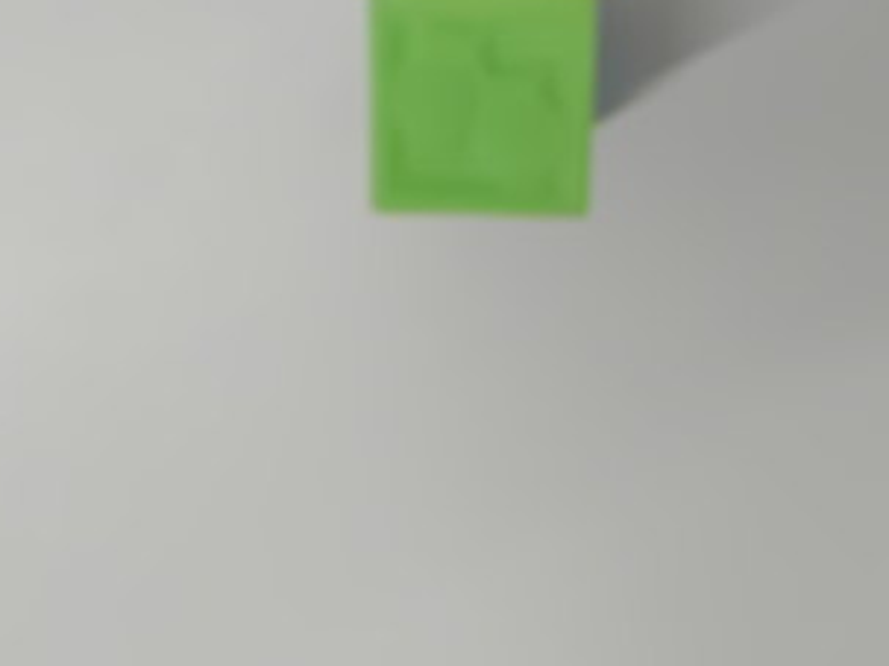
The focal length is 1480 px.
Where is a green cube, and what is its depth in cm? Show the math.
Position in the image: (482, 51)
Endpoints: (374, 92), (594, 92)
Size in pixels = 594 - 374 = 220 px
Real size ≈ 5.3 cm
Depth = focal length · real size / size in pixels = 1480 · 5.3 / 220 = 35.7 cm
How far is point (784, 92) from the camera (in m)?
0.460
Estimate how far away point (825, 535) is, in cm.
50.2
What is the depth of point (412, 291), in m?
0.481
